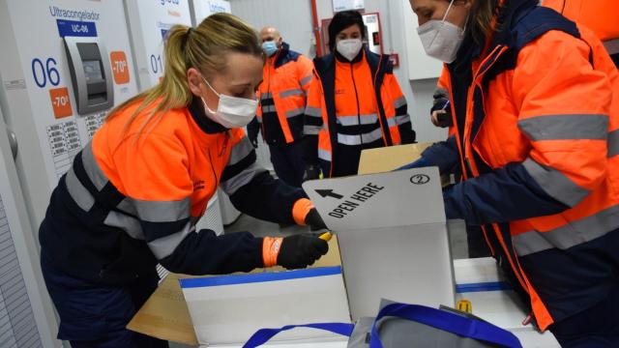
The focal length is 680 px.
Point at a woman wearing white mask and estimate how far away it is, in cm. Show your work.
Pixel: (352, 103)
Endpoints: (342, 175), (360, 14)
Span in pixels = sqrt((360 - 342)**2 + (175 - 14)**2) = 162 px
Real span ~ 80.0 cm
Distance = focal length * real span / span in pixels = 680 * 80.0 / 162 = 335.8 cm
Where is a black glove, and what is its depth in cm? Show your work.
Pixel: (301, 250)
Endpoints: (278, 257), (327, 244)
Span in pixels = sqrt((327 - 278)**2 + (257 - 244)**2) = 51 px
Real span ~ 12.2 cm
Distance = focal length * real span / span in pixels = 680 * 12.2 / 51 = 162.7 cm
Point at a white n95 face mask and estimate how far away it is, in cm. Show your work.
Pixel: (231, 109)
Endpoints: (202, 101), (254, 115)
Span in pixels = sqrt((254 - 202)**2 + (115 - 101)**2) = 54 px
Real span ~ 14.0 cm
Distance = focal length * real span / span in pixels = 680 * 14.0 / 54 = 176.3 cm
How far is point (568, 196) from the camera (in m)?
1.417
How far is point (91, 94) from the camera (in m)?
2.588
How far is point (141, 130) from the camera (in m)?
1.594
